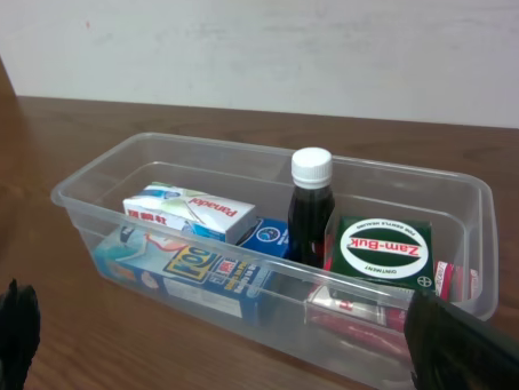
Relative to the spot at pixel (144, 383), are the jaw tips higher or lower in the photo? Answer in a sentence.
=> In the photo, the jaw tips appear higher than the spot at pixel (144, 383).
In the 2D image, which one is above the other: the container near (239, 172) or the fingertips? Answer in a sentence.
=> The container near (239, 172) appears above the fingertips in the 2D image.
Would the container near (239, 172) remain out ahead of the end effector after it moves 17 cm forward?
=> yes
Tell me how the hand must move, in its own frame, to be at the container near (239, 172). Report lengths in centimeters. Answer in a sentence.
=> Measured from the fingertips in the gripper's frame, the container near (239, 172) lies 1.5 cm right, 6.9 cm down and 25.9 cm forward.
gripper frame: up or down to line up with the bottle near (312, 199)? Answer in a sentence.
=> To aim directly at the bottle near (312, 199), the end effector must shift, in its own frame, down.
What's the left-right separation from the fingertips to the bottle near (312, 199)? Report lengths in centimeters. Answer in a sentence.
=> Laterally, the bottle near (312, 199) lies away from the gripper tips by 6.7 cm right.
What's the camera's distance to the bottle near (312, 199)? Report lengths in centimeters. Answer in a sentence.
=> Measured from the camera, the bottle near (312, 199) is 27.8 cm away.
